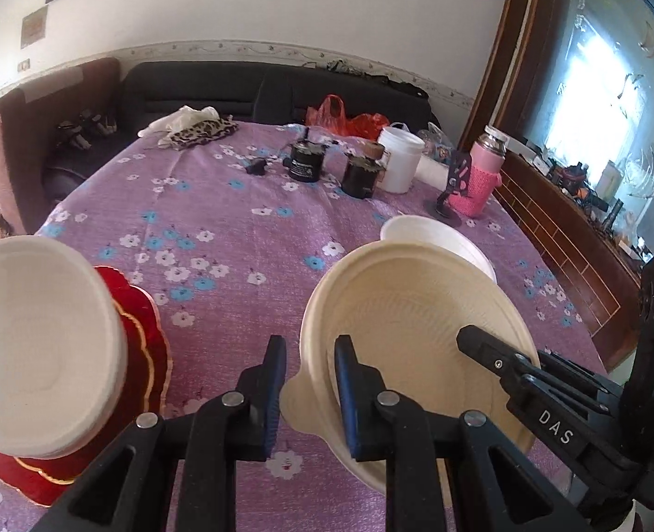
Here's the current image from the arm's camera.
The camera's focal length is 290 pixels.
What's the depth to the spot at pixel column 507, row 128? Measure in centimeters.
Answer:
121.7 centimeters.
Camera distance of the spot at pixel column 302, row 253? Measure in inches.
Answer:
13.1 inches.
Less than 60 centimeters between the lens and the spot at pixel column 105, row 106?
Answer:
No.
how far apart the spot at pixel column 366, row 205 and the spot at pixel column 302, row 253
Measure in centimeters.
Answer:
17.2 centimeters.
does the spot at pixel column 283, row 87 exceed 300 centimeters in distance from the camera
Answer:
No.
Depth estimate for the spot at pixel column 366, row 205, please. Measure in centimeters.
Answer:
45.3 centimeters.
